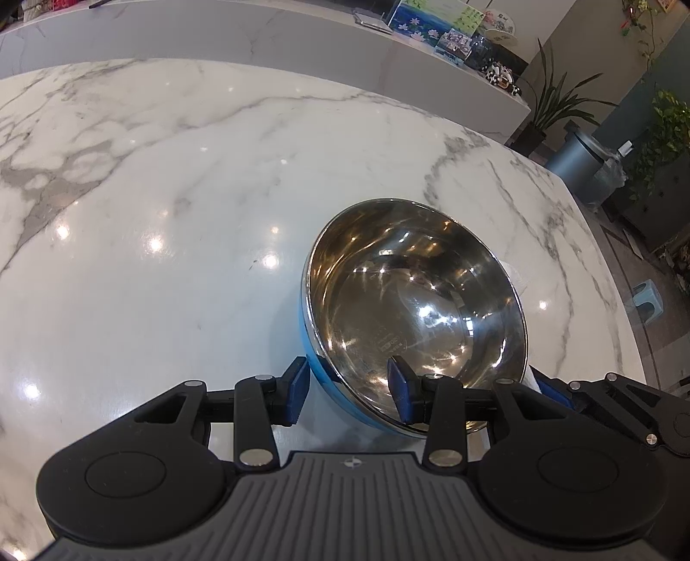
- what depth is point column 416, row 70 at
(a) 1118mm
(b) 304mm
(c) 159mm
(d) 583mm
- a
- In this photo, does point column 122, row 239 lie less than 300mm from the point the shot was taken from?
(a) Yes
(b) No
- a
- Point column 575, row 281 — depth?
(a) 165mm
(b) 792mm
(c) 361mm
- c
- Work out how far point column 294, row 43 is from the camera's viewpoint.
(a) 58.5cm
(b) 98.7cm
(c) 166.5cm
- b
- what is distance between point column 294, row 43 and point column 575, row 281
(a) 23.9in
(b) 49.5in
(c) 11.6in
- b
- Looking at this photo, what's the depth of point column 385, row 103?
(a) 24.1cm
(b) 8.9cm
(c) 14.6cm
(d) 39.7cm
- d
